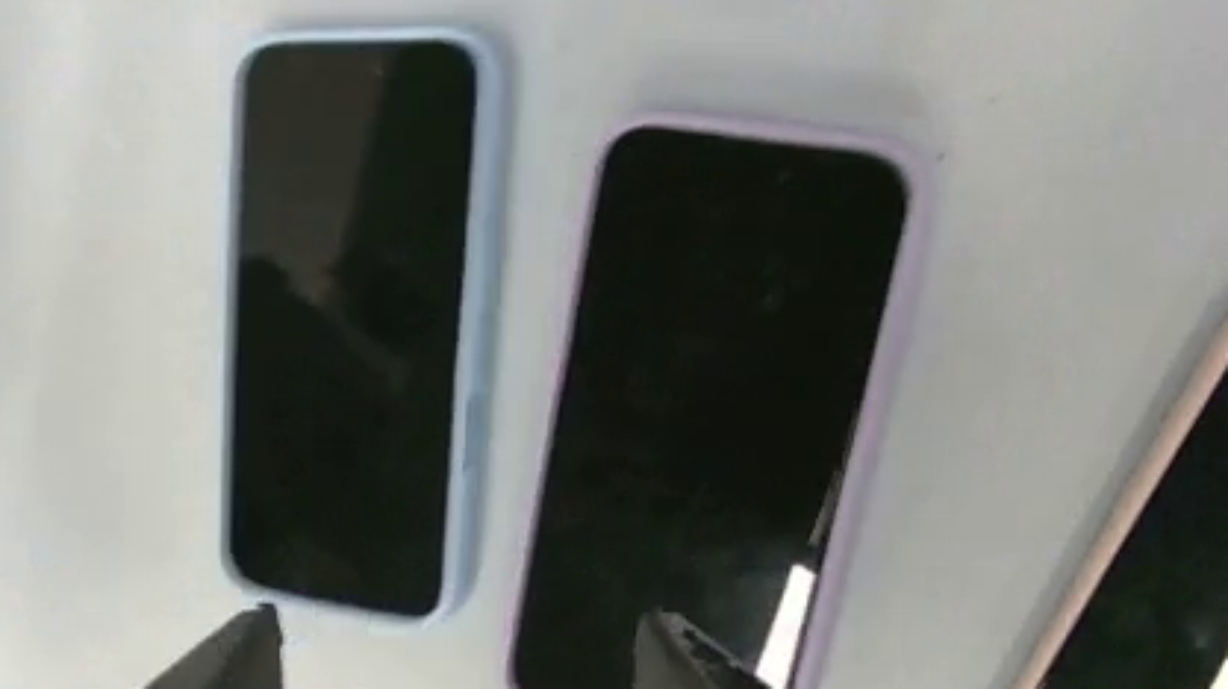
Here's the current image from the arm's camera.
At its longest, the phone at (366, 172) measures roughly 0.15 meters.
The vector from the phone at (366, 172) to the light blue case at (469, 422) has a length of 0.07 meters.
Looking through the camera, the phone at (366, 172) is about 0.29 meters away.
